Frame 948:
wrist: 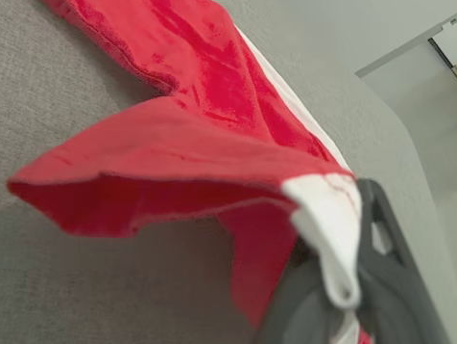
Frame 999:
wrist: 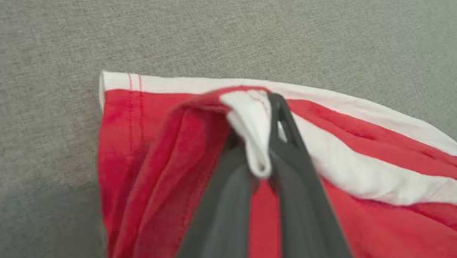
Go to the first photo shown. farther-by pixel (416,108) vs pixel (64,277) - 208.9 centimeters.
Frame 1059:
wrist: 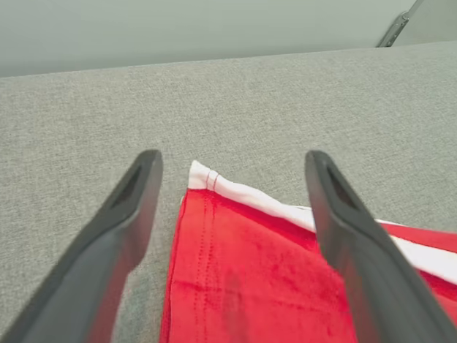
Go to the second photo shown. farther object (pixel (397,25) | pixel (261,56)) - Pixel (397,25).
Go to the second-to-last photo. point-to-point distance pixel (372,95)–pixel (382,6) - 11.7 centimeters.
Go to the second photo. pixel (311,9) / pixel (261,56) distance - 7.6 centimeters.
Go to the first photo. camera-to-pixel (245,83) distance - 31.9 centimeters.
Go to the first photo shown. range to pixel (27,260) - 22.1 centimeters.
